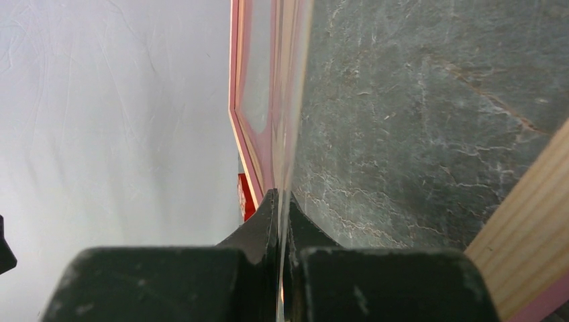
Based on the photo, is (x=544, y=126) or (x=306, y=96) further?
(x=306, y=96)

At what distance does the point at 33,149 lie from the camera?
20.36 inches

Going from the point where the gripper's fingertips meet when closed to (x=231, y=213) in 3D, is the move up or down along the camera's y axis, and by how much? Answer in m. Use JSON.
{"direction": "down", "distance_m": 0.104}

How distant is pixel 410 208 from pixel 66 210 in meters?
0.670

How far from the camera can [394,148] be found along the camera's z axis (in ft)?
0.412

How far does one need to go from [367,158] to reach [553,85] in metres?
0.081

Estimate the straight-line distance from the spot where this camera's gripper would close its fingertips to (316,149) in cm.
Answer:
6.5

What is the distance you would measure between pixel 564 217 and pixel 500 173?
0.102 ft

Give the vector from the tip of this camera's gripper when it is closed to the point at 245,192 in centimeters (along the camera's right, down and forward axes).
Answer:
(-5.1, 2.6, 25.8)

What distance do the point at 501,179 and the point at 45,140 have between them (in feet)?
2.154

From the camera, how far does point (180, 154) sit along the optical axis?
1.947ft

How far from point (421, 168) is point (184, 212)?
611 millimetres

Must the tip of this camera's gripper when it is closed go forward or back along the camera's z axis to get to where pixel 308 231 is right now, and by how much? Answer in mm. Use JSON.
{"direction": "back", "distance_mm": 61}

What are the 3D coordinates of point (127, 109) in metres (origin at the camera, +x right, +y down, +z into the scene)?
(-0.290, -0.099, 0.536)

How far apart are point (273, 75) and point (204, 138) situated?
340 mm

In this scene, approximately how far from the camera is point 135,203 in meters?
0.608

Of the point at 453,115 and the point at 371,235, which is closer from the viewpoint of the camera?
the point at 453,115

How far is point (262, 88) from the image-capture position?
0.339m

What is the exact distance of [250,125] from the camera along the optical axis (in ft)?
1.348

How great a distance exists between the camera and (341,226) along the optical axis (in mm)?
175

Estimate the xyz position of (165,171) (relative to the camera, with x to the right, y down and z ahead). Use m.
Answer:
(-0.244, 0.019, 0.600)

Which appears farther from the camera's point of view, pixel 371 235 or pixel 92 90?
pixel 92 90

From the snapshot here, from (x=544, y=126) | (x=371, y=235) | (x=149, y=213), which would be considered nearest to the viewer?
(x=544, y=126)

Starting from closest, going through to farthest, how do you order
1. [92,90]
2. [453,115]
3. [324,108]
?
[453,115], [324,108], [92,90]

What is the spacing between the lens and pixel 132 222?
24.51 inches

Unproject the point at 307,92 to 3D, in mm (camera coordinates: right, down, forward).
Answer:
(18, -51, 212)

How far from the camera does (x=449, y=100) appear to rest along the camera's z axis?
97 mm
